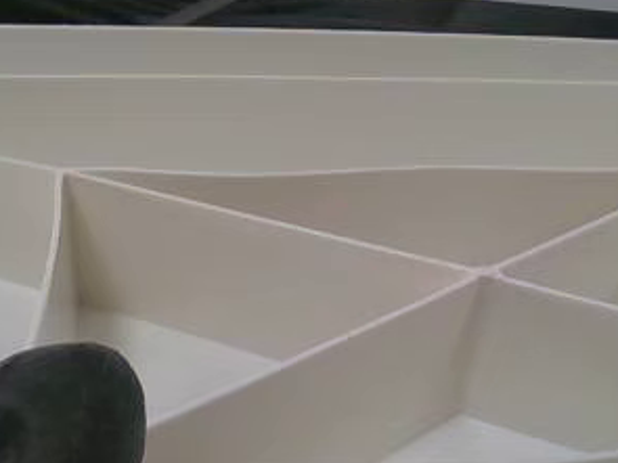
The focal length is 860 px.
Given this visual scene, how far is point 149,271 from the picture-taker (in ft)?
0.59

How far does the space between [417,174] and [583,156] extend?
88 millimetres

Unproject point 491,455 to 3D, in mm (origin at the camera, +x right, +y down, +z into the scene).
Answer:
(34, 41, 156)

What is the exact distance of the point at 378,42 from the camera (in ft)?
0.89

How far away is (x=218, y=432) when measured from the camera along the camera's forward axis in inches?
4.92

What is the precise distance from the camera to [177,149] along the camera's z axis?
23.6 centimetres

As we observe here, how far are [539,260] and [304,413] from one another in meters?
0.06

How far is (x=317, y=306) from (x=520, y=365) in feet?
0.13

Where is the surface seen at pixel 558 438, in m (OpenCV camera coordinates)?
(0.047, 0.039, 0.159)

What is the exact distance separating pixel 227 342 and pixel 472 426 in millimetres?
53

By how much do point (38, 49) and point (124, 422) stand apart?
189mm

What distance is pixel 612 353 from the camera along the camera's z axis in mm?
149

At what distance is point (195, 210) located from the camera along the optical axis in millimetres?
171

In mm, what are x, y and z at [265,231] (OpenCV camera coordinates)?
(-9, 0, 167)

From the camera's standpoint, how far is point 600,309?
148 mm

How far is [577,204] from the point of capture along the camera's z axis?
0.20m

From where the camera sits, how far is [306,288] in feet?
0.55
